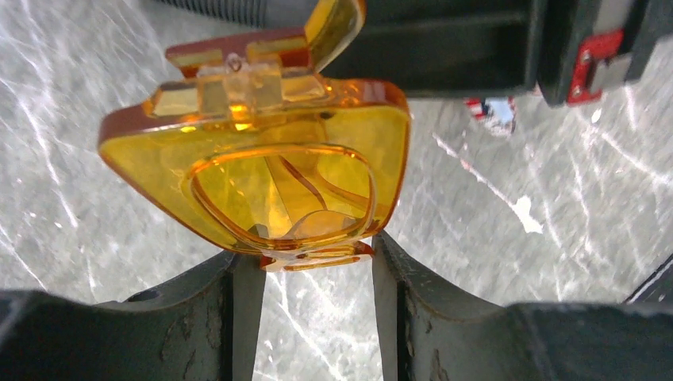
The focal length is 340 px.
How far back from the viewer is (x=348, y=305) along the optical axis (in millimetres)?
254

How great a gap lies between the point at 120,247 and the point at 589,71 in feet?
0.856

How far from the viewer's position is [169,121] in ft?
0.213

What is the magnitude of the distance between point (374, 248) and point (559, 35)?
85 mm

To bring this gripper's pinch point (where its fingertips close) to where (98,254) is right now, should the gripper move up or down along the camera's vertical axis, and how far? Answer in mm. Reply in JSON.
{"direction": "down", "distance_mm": 24}

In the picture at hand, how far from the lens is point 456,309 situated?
64 mm

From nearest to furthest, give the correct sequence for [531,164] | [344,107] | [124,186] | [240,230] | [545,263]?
[344,107], [240,230], [124,186], [531,164], [545,263]

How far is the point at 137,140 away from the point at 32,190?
0.704ft

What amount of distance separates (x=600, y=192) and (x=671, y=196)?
0.193ft

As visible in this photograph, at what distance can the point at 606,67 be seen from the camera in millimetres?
76

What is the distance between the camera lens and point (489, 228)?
0.822ft

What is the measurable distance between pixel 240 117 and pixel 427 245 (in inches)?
8.24

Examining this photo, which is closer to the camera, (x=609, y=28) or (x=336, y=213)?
(x=609, y=28)

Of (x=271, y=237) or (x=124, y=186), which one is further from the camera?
(x=124, y=186)

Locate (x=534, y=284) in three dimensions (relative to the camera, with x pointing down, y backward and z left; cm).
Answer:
(7.2, -26.6, -15.5)

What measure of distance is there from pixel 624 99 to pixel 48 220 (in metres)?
0.398

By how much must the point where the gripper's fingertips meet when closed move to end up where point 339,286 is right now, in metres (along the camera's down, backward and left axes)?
(0.051, -0.101, -0.009)

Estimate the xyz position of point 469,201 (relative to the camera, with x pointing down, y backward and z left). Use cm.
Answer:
(0.6, -24.4, -9.6)

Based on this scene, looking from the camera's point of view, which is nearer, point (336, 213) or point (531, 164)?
point (336, 213)

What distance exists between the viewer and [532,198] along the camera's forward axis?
9.77 inches

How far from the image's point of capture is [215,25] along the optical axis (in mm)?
203

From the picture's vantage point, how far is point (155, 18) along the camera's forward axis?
0.199 meters

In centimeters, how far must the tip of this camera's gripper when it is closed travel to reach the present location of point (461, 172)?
13.3

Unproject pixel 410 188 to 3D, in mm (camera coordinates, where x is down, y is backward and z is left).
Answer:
(-3, -238, -52)

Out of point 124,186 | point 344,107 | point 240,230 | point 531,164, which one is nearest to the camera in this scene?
point 344,107

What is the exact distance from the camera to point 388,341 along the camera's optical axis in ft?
0.324

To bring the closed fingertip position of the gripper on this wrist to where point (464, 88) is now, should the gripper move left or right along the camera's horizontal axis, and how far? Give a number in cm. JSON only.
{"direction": "right", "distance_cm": 4.3}
